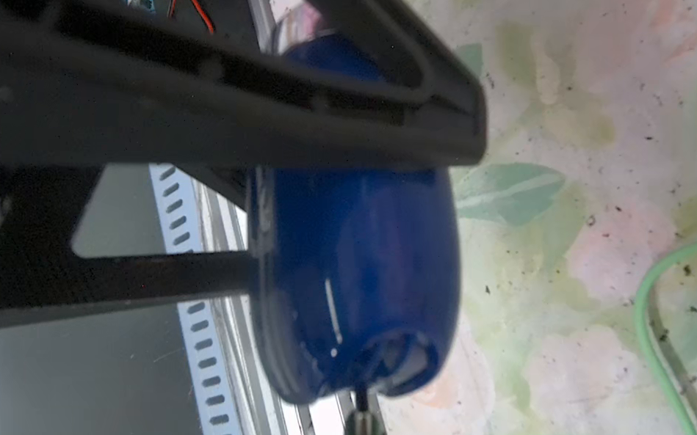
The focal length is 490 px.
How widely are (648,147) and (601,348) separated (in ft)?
0.243

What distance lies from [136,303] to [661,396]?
181 mm

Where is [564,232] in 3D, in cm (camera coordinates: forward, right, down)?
(19.7, 8.7, 0.5)

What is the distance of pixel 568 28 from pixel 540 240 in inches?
3.19

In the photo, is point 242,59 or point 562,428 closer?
point 242,59

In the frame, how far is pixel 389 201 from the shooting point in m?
0.083

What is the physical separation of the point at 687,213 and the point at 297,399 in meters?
0.157

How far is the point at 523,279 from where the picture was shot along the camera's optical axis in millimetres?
207

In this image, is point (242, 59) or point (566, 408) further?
point (566, 408)

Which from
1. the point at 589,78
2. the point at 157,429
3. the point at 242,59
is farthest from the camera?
the point at 157,429

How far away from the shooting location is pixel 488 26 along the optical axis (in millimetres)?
210

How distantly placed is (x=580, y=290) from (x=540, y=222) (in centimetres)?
2.9

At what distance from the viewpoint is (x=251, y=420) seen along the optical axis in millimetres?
292

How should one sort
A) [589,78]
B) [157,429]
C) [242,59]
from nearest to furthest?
[242,59], [589,78], [157,429]

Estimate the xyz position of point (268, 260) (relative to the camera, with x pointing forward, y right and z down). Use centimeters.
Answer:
(9.2, -1.4, 0.7)

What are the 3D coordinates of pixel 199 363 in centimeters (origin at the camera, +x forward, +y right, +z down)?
(31.6, -9.2, 8.3)

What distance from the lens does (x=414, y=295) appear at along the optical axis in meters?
0.083

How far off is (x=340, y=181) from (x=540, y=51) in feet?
0.501

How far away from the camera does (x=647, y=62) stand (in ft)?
0.581

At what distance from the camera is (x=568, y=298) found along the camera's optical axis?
197 millimetres

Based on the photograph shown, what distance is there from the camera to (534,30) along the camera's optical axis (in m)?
0.199

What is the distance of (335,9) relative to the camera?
3.22 inches

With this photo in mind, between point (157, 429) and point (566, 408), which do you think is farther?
point (157, 429)
